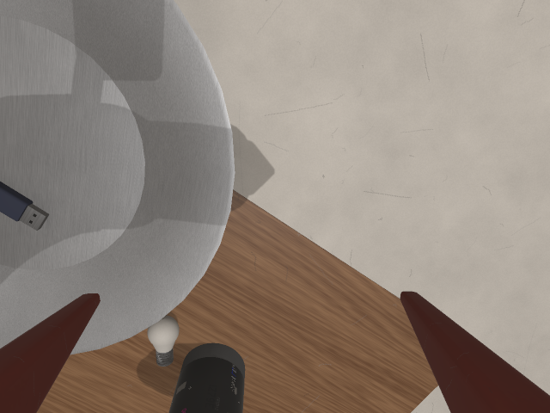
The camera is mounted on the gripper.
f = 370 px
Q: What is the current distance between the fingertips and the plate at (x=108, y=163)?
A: 0.159 meters
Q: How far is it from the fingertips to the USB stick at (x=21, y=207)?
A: 0.188 meters
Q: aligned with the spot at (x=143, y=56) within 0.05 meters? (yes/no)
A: no
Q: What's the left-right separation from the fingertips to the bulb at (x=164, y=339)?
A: 0.065 meters to the left
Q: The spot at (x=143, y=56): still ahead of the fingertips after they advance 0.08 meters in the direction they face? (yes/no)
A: yes
